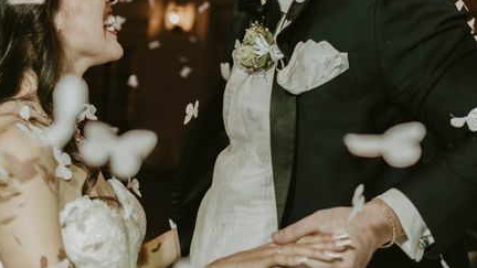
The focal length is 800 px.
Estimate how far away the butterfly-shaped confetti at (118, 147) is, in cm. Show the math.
Endpoints: (83, 132), (156, 145)
Physical size: about 24.0 cm
Size in pixels = sqrt((156 - 83)^2 + (145 - 132)^2) = 74 px
Depth = focal length * physical size / size in pixels = 800 * 24.0 / 74 = 259.5 cm
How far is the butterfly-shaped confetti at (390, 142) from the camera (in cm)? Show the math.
Endpoints: (344, 145), (426, 129)
Physical size: about 17.2 cm
Size in pixels = sqrt((426 - 344)^2 + (145 - 129)^2) = 84 px
Depth = focal length * physical size / size in pixels = 800 * 17.2 / 84 = 163.8 cm
